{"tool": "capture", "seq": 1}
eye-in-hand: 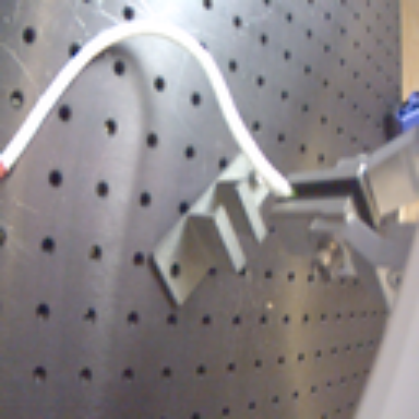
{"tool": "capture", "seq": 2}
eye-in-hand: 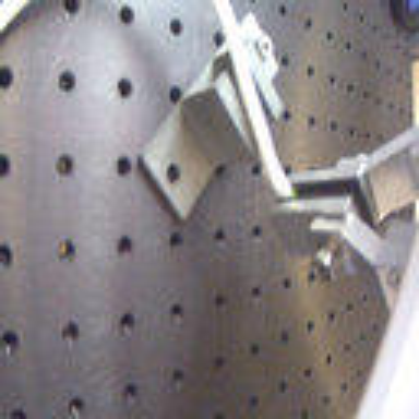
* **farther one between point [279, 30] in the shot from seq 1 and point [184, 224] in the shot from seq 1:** Point [279, 30] in the shot from seq 1
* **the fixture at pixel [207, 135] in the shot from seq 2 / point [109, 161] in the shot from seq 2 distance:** 45 millimeters
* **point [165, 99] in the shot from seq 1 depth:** 189 millimeters
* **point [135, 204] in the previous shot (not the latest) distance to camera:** 182 millimeters
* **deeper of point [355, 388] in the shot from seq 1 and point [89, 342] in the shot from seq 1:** Point [355, 388] in the shot from seq 1
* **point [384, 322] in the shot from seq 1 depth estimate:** 362 millimeters
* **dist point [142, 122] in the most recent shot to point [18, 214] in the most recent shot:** 59 millimeters
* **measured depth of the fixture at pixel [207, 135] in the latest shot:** 153 millimeters
